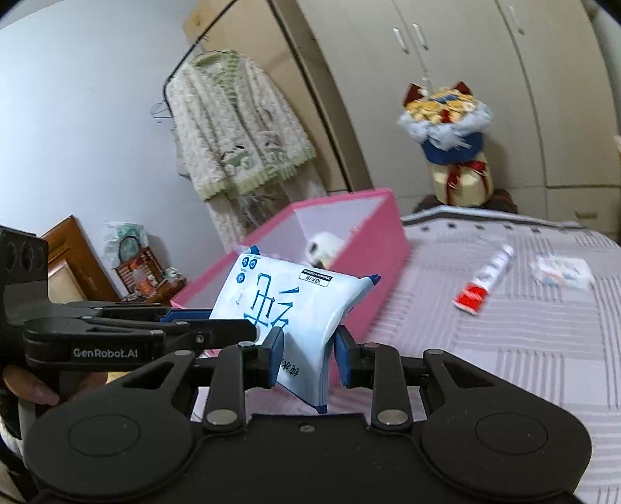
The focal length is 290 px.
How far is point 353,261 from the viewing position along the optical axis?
0.309m

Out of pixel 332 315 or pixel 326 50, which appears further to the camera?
pixel 326 50

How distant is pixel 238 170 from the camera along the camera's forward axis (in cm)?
108.8

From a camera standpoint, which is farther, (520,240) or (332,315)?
(520,240)

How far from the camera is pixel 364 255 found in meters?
0.328

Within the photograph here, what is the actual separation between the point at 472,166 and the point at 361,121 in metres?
0.489

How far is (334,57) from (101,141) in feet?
4.089

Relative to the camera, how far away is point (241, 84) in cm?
104.7

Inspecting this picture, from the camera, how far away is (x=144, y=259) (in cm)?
131.5

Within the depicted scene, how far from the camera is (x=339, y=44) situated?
2.777ft

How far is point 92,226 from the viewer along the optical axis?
1212mm

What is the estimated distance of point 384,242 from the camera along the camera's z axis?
36.6cm

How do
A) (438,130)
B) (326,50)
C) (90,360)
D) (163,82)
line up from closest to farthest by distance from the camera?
(90,360) < (438,130) < (326,50) < (163,82)

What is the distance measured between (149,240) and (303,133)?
1.009 meters

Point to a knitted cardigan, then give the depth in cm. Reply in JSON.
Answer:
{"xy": [232, 128], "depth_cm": 104.1}

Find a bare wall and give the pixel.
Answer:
[78, 116]

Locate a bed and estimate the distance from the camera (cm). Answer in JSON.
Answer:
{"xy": [523, 330], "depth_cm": 24.1}

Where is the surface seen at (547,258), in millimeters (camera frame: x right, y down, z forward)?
(306, -13, 275)

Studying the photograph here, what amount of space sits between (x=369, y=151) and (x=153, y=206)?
3.866ft

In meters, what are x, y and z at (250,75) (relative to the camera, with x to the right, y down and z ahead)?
(-0.250, -0.861, 1.060)
